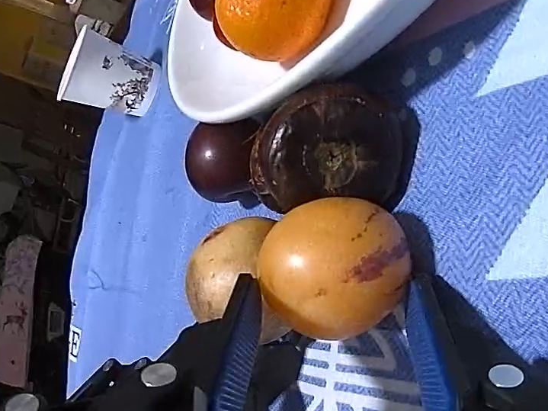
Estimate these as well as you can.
How wide does the hand have to open to take the larger orange-brown fruit @ column 333, row 266 in inches? Leave out the unit. Answer: 1.6
Depth of the dark fruit @ column 333, row 139 from the viewer in inches? Leave out the unit. Answer: 5.2
Compare the depth of the paper cup and the larger orange-brown fruit @ column 333, row 266; which is closer to the camera? Answer: larger orange-brown fruit
Please give distance of the larger orange-brown fruit @ column 333, row 266 from the paper cup @ column 104, row 76. Answer in inches. Leave out the unit. Answer: 13.3
